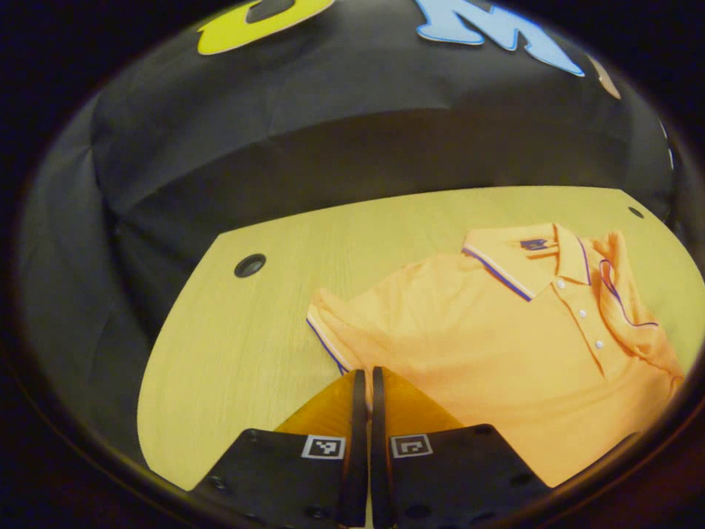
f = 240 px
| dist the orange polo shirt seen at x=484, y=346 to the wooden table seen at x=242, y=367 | 23.6 cm |
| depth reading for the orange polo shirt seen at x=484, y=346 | 16.1 cm |
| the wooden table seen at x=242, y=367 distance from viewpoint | 20.7 cm |
